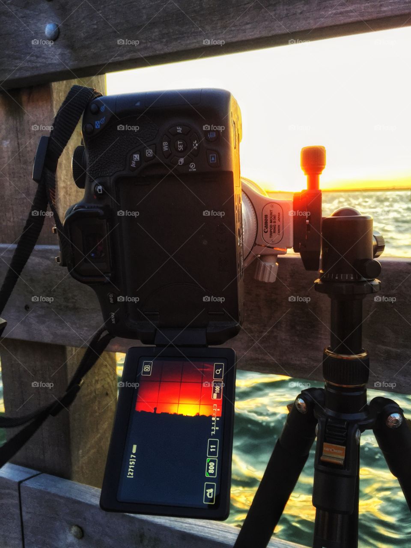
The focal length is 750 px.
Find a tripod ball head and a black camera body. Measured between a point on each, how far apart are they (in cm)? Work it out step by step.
Tripod ball head: pixel (349, 247), depth ≈ 41.1 cm
Black camera body: pixel (162, 215), depth ≈ 40.6 cm
Offset in the image plane ≈ 10.4 cm
Depth offset = 41.1 - 40.6 = 0.5 cm
Total distance = √(offset in the image plane² + depth offset²) = √(10.4² + 0.5²) = 10.4 cm
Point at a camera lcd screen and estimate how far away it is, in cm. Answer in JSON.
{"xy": [176, 436], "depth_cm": 39.2}
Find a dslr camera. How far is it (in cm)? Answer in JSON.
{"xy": [174, 283], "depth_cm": 41.1}
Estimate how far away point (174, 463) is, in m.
0.39
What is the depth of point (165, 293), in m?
0.41
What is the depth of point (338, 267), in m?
0.41
